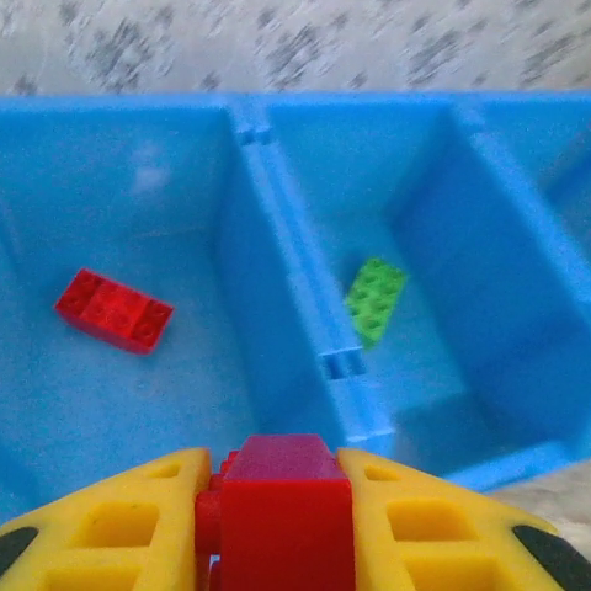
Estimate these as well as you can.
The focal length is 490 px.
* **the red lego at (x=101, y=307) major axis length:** 0.062 metres
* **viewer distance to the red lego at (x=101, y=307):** 0.289 metres
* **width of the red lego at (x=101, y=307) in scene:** 0.034 metres
